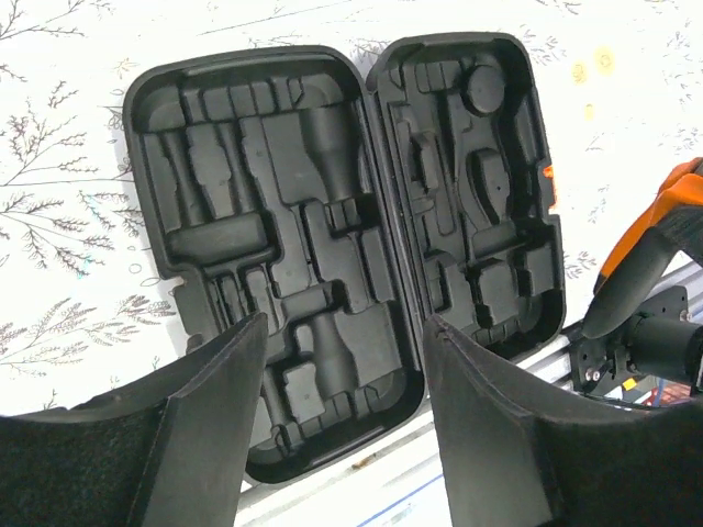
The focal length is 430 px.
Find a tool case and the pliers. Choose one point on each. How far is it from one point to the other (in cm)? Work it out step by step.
Tool case: at (331, 202), depth ≈ 27.9 cm
Pliers: at (670, 227), depth ≈ 17.9 cm
Gap in the image plane ≈ 15.1 cm
Depth gap = 27.9 - 17.9 = 10.0 cm
Distance = sqrt(gap in the image plane^2 + depth gap^2) = sqrt(15.1^2 + 10.0^2) = 18.1 cm
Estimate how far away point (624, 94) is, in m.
0.43
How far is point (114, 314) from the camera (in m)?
0.24
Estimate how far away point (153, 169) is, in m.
0.22
